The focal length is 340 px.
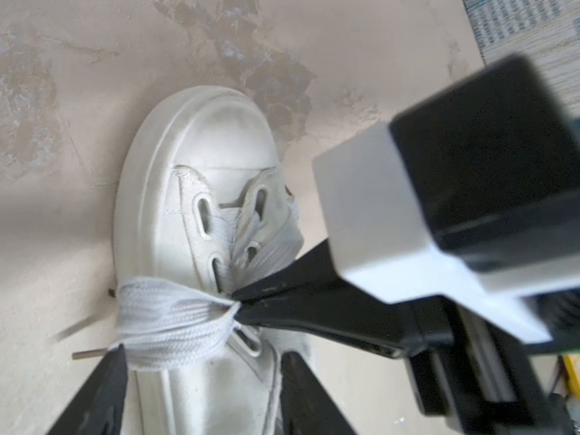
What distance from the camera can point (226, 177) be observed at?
183 mm

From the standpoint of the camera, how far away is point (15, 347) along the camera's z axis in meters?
0.138

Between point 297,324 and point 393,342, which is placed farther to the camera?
point 297,324

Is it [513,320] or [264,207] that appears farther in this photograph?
[264,207]

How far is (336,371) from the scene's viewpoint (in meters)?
0.292

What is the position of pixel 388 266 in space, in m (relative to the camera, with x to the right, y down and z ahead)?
(0.018, 0.009, 0.077)

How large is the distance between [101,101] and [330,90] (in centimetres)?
22.4

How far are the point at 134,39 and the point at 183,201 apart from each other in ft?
0.382

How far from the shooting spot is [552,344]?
0.477 ft

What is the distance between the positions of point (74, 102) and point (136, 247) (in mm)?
90

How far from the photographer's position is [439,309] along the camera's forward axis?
5.43 inches

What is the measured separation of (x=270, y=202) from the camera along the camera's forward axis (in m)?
0.200

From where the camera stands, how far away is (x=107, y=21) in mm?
181

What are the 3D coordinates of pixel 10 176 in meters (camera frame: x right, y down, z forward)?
(-0.139, -0.018, 0.139)

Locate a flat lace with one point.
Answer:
(173, 325)

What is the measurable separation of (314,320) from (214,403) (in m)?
0.058

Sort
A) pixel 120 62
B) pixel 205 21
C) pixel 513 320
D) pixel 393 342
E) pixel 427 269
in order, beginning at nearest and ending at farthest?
1. pixel 427 269
2. pixel 513 320
3. pixel 393 342
4. pixel 120 62
5. pixel 205 21

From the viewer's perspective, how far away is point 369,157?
0.083 m
